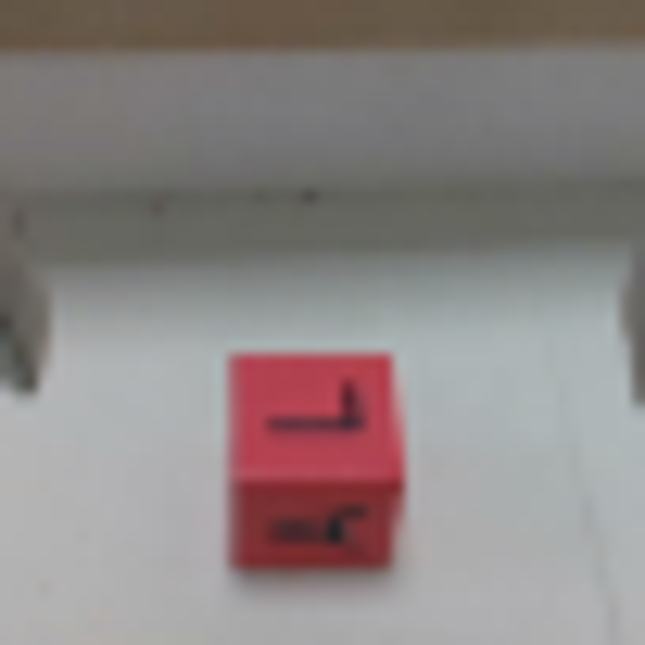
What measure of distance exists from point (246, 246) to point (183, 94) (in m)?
0.043

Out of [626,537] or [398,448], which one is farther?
[626,537]

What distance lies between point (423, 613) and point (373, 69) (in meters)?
0.133

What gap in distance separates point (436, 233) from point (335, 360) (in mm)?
80

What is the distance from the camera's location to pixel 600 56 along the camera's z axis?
0.333 m

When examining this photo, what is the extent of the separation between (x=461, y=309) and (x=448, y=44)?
0.242 feet

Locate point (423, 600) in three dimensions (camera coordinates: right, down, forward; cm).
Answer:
(2.2, 6.1, 29.1)

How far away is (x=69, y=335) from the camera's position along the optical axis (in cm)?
33.0

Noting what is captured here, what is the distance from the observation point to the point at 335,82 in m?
0.332

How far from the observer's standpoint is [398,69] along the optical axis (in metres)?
0.331

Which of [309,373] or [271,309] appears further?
[271,309]

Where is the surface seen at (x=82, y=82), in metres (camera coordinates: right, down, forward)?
(-0.058, -0.058, 0.326)

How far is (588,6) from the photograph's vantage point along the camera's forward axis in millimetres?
290

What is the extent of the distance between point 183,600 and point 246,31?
124mm

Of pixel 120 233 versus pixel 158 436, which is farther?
pixel 120 233

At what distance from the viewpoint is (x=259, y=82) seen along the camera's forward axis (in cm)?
33.1

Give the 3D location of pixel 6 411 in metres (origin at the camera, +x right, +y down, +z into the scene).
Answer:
(-0.074, 0.021, 0.316)

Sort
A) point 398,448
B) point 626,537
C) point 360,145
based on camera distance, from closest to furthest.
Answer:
point 398,448, point 626,537, point 360,145

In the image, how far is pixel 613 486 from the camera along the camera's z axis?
1.016 ft

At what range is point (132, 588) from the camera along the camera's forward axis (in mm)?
290

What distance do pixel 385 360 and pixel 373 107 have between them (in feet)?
0.273

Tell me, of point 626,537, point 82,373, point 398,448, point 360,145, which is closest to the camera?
point 398,448

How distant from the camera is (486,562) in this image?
0.974 feet
